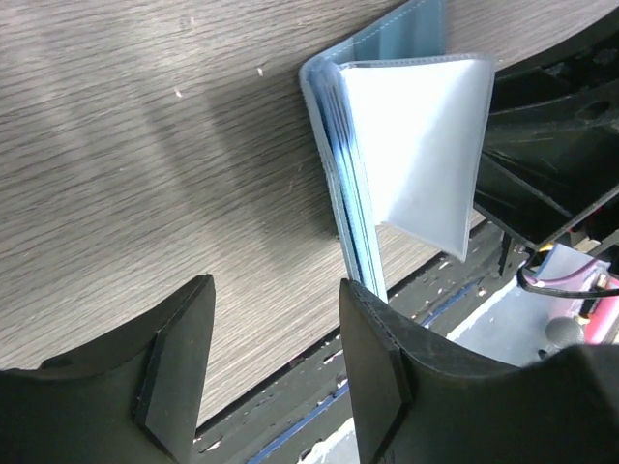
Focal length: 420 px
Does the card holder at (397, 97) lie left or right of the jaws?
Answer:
Right!
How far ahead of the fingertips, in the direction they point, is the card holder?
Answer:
Roughly 6.7 cm.
